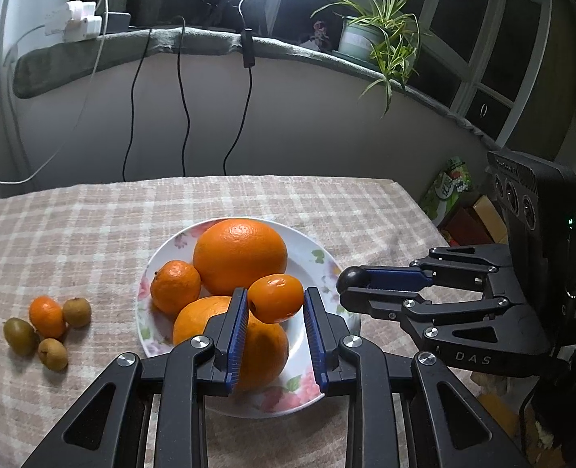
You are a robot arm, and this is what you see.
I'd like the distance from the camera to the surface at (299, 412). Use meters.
0.154 m
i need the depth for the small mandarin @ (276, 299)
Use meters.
0.111 m
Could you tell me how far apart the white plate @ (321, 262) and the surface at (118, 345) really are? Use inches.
7.8 in
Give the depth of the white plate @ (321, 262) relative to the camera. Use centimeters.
23.5 cm
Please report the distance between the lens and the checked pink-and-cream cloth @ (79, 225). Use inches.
8.2 in
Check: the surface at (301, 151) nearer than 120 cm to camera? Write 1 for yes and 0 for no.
1
